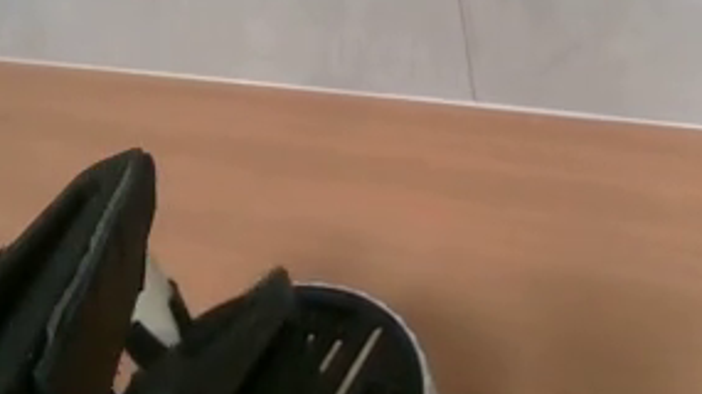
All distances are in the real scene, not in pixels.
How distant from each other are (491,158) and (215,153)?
1.062 feet

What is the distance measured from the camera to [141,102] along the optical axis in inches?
41.02

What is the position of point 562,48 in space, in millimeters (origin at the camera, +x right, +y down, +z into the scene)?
(204, -143, 761)

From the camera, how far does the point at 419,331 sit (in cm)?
64.7

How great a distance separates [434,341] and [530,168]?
0.756ft

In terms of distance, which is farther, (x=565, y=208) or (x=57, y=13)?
(x=57, y=13)

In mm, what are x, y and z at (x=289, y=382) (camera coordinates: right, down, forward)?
(-28, 86, 373)

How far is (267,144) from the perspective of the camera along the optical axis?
92.0cm

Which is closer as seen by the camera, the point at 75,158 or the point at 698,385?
the point at 698,385

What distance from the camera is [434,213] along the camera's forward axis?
30.15 inches

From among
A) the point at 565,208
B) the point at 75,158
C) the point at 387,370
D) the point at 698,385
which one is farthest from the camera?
the point at 75,158

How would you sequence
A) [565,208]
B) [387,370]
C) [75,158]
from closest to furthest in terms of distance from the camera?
[387,370]
[565,208]
[75,158]

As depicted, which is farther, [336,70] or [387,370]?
[336,70]

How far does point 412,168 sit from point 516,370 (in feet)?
0.940

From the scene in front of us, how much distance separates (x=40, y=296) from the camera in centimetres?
9.5

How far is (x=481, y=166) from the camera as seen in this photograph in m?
0.801

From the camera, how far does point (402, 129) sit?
2.872ft

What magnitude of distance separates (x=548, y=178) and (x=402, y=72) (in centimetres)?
21.1

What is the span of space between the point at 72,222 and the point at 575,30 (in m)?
0.700

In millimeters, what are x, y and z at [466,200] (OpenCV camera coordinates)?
(111, 4, 767)

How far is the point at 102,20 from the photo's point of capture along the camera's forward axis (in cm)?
105.0

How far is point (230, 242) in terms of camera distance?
802mm

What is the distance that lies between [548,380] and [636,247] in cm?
15.6
